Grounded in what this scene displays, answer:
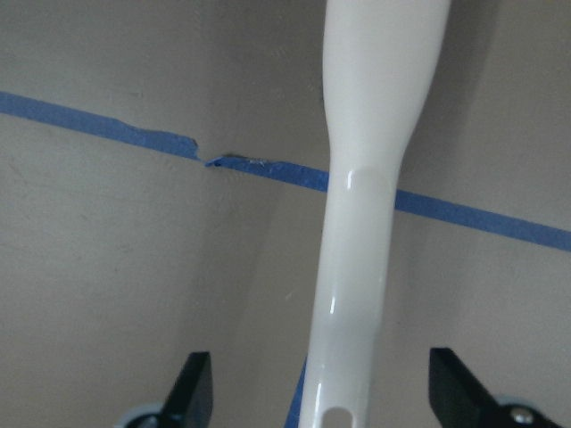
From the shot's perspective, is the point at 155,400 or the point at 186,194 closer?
the point at 186,194

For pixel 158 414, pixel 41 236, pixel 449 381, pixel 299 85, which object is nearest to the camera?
pixel 158 414

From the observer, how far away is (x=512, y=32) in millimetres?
172

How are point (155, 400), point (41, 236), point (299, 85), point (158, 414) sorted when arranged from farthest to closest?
point (155, 400)
point (41, 236)
point (299, 85)
point (158, 414)

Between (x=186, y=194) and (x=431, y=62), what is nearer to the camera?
(x=431, y=62)

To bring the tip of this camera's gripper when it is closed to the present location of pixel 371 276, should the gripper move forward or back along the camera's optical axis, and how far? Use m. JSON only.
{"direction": "back", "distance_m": 0.028}

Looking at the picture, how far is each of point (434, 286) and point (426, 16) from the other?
0.437ft

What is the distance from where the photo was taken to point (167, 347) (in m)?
0.229

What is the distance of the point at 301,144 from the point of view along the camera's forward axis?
7.53 inches

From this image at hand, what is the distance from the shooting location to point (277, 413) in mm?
240

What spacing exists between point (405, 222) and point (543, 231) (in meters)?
0.066

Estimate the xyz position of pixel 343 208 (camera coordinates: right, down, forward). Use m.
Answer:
(0.018, -0.002, 0.133)

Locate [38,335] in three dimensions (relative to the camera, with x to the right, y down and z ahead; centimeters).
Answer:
(-13.9, 6.7, 23.1)

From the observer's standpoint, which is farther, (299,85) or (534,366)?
(534,366)

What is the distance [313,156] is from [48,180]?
5.11 inches

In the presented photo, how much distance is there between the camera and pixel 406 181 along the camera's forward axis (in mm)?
194

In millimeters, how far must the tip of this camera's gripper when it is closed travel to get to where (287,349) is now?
68

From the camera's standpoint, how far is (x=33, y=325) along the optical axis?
22.9 cm

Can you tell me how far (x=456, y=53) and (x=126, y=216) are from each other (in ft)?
0.557

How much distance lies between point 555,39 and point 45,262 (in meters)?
0.262

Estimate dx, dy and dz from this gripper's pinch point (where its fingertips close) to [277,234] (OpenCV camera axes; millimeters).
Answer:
(-17, -49, 45)

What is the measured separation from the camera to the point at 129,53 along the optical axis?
0.598 feet

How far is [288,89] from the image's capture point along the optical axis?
184 millimetres

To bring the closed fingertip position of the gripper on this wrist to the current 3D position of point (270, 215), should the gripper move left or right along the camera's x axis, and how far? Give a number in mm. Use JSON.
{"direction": "left", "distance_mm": 20}

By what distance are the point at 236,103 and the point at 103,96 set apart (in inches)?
2.40

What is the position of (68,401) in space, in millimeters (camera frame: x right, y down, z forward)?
(-129, 111, 245)

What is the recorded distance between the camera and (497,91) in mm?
180
